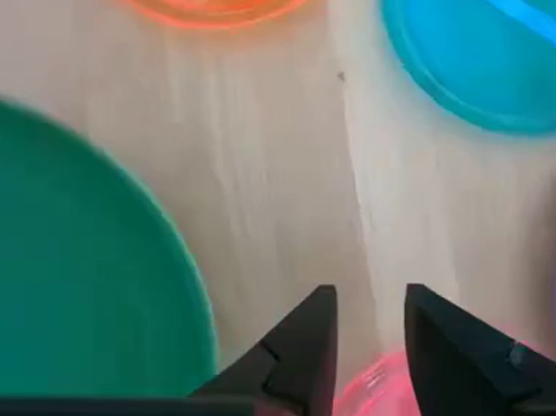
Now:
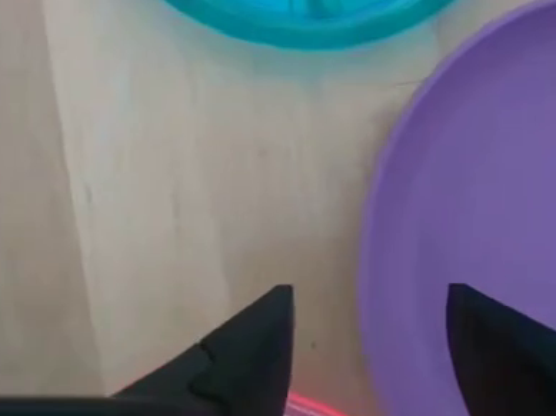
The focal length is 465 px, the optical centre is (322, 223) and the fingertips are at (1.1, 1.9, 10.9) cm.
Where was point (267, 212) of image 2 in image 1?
[482, 232]
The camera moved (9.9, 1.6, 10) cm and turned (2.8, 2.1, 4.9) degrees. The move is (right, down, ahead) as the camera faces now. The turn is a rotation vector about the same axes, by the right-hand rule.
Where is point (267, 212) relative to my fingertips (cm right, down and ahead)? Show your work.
In image 1: (482, 232)
Lens distortion: small
Corrected for the turn = (482, 232) rotated by (-2.8, -2.1, -4.9) degrees = (465, 242)
Disparity in x = 465 - 267 = 198 px
Pixels from centre = 465 - 322 = 143 px
Depth = (focal length · move right - pixels from centre · move ahead) / disparity = (465 · 9.9 - 143 · 10) / 198 = (4603.5 - 1430) / 198 = 3173.5 / 198 = 16.0 cm
Right of the camera = (x - centre x) · depth / focal length = (267 - 322) · 16.0 / 465 = -1.9 cm
Down from the camera = (y - centre y) · depth / focal length = (212 - 223) · 16.0 / 465 = -0.4 cm
Offset = (right, down, depth) - fingertips = (-1.9, -0.4, 16.0) - (1.1, 1.9, 10.9) = (-3.0, -2.3, 5.1) cm
Between the fingers? no
